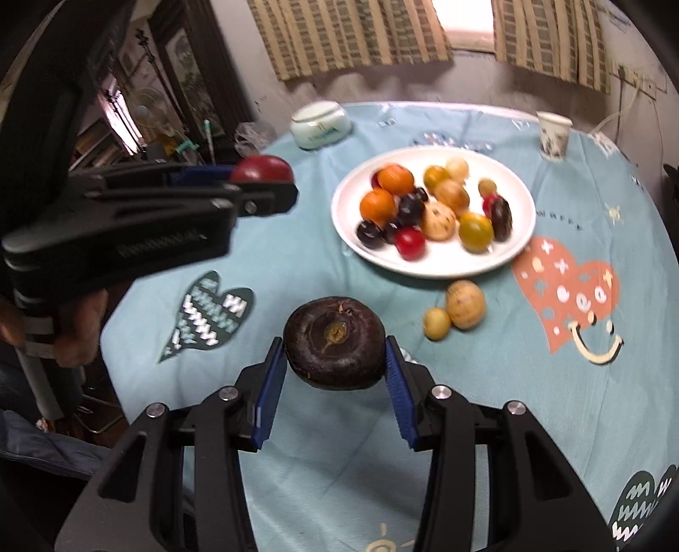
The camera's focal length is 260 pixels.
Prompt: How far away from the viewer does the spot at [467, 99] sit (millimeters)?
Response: 811mm.

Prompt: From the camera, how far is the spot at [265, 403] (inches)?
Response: 3in.

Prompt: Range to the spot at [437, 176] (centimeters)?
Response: 30cm.

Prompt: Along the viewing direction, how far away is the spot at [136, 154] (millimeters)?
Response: 2592mm.

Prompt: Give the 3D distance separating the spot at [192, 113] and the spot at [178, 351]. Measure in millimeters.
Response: 1856mm.

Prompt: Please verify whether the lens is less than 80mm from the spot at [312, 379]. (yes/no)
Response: No.

